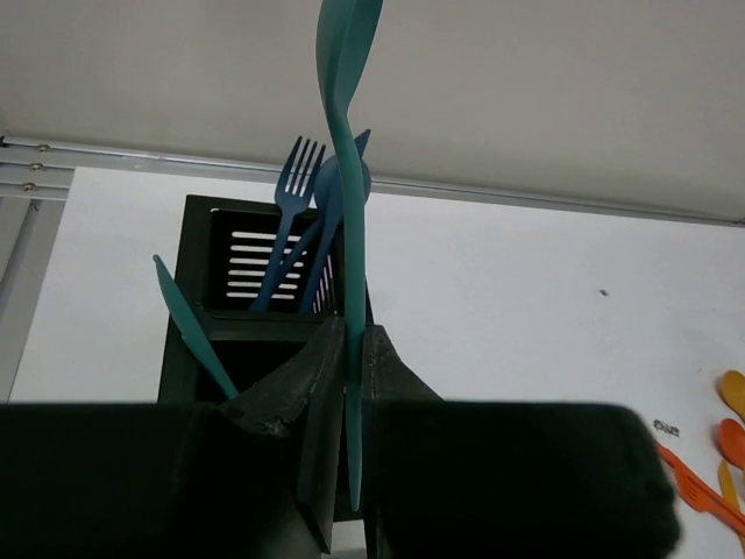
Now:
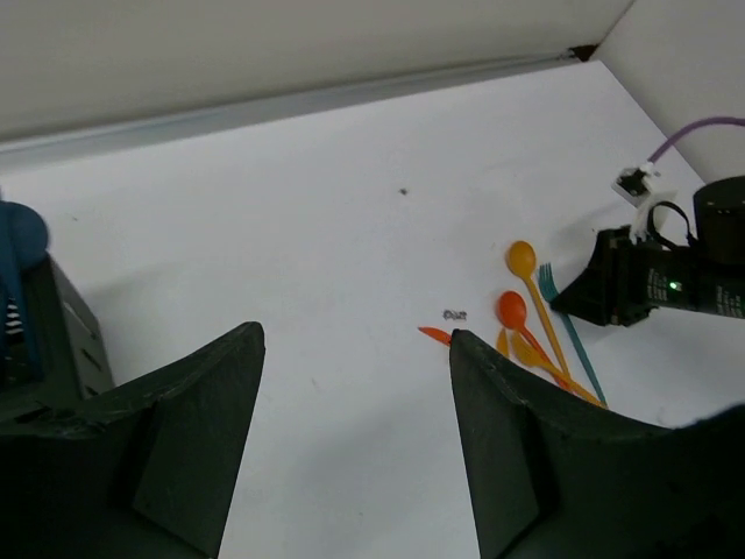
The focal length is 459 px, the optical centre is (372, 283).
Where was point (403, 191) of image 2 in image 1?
[603, 292]
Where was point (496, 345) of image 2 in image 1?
[718, 480]
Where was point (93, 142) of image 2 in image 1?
hidden
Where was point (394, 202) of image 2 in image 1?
[594, 299]
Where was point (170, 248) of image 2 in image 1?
[388, 280]
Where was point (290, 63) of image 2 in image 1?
[508, 161]
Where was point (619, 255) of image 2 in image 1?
out of view
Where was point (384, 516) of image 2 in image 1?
out of view
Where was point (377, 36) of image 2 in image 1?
[588, 157]
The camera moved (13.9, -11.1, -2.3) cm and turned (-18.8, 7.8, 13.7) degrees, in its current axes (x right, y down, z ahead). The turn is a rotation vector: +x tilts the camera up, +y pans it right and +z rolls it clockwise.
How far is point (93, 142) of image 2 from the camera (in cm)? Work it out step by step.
Same point in image 1: hidden, so can't triangulate
Depth by eye: about 48.9 cm
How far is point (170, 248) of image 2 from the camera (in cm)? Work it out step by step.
Same point in image 1: (388, 280)
Lens distortion: small
Without the rotation = (388, 280) rotated by (18.8, -7.8, -13.7) degrees = (304, 128)
Parallax in x = 304 - 170 = 134 px
Pixels from centre = 304 - 372 = -68 px
Depth = (focal length * move right - pixels from centre * move ahead) / parallax = (459 * 13.9 - (-68) * (-2.3)) / 134 = (6380.1 - 156.4) / 134 = 6223.7 / 134 = 46.4 cm
